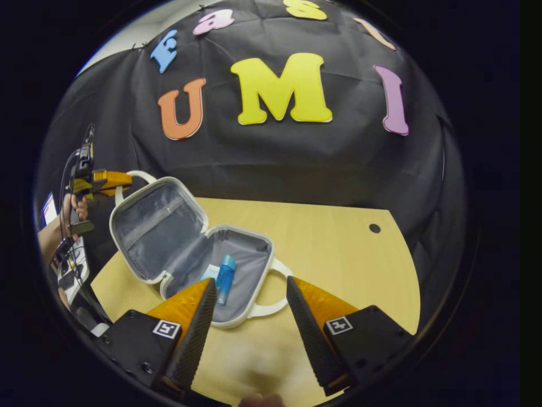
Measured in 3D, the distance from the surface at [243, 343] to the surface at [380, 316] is 35.1 cm.
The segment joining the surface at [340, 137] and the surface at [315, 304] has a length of 66.6 cm.
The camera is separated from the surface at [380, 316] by 7.0 cm.
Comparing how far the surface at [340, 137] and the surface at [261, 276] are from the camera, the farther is the surface at [340, 137].
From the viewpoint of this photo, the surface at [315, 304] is 9.7 cm away.
